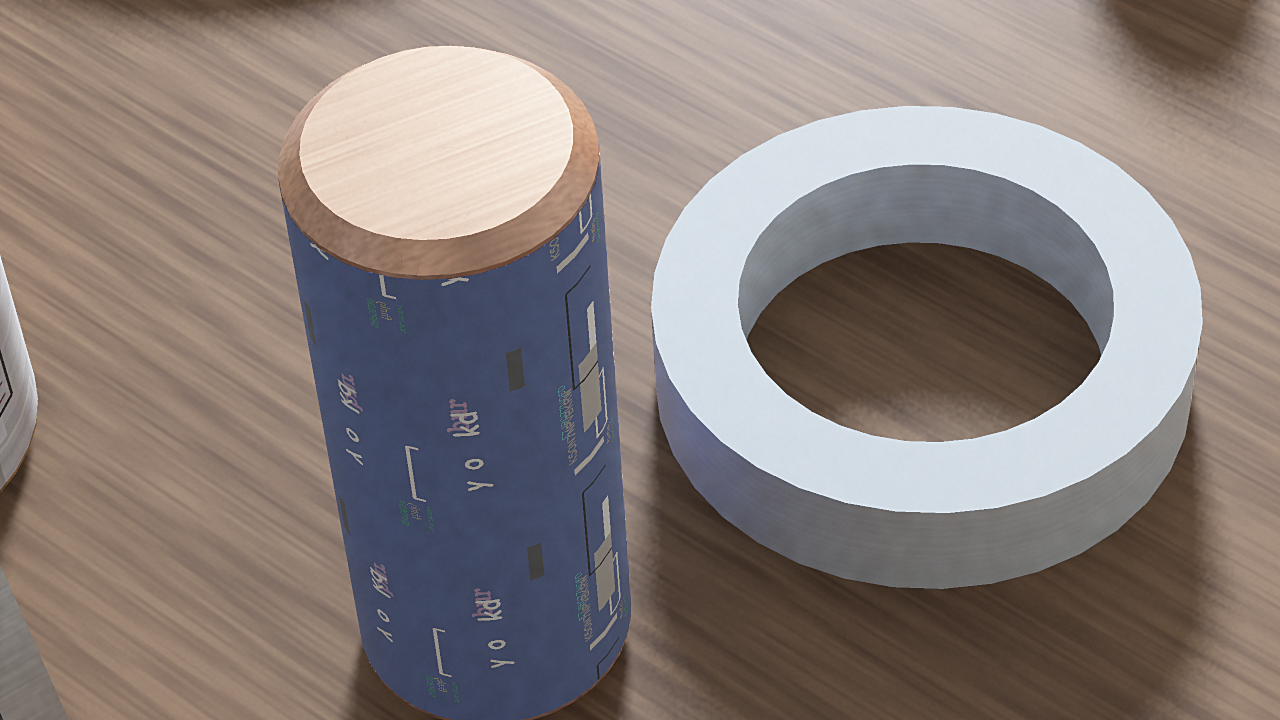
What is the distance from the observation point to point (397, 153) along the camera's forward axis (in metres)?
0.510

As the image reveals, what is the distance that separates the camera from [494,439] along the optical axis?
52.9cm

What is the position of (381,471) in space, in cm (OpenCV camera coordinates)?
(-4.5, 1.9, 54.0)

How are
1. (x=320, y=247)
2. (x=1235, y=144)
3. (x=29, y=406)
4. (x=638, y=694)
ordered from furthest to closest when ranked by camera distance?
(x=1235, y=144), (x=29, y=406), (x=638, y=694), (x=320, y=247)

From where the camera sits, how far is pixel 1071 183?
652 mm

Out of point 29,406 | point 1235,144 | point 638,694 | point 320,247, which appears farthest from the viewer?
point 1235,144

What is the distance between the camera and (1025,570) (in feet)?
2.015

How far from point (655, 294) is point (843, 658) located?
0.282ft

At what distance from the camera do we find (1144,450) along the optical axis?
2.001ft

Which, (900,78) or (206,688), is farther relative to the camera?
(900,78)

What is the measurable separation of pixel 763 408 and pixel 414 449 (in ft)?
0.343

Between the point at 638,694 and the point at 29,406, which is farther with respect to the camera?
the point at 29,406

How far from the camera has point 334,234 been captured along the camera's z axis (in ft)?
1.644

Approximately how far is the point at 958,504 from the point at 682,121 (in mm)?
143

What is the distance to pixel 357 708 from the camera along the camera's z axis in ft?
1.971

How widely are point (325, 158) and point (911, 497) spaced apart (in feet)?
0.488

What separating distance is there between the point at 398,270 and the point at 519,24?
0.237 meters

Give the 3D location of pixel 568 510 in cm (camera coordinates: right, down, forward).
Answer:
(-1.3, 2.7, 55.3)

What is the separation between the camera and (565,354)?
52.4 cm

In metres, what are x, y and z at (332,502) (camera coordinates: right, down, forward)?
(-0.062, 0.029, 0.634)

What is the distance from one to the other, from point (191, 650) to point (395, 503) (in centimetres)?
8.6

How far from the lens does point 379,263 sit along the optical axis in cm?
49.8
